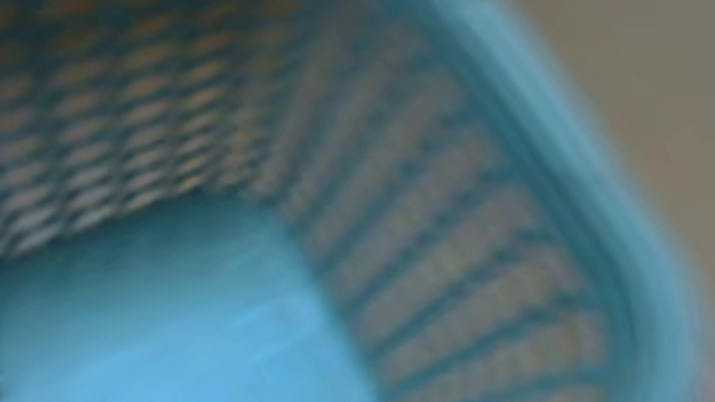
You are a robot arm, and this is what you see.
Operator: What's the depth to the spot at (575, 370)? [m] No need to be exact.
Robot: Roughly 0.28 m.
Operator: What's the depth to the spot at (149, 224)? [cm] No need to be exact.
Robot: Roughly 46 cm.
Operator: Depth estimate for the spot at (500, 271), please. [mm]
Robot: Roughly 331 mm.
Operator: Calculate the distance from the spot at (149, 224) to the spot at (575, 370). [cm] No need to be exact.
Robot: Roughly 31 cm.
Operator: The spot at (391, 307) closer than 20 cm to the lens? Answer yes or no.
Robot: No.
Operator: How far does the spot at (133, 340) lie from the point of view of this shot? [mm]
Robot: Roughly 425 mm.
